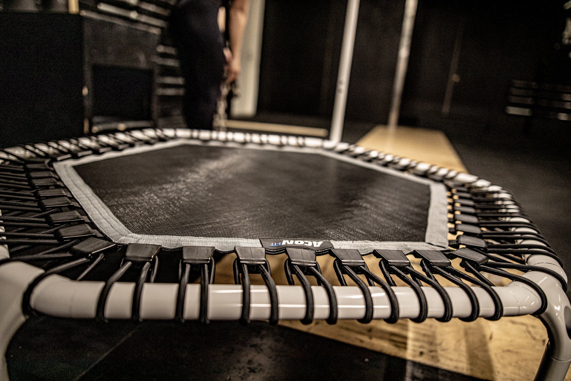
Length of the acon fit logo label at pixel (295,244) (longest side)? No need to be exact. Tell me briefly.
Approximately 11 cm.
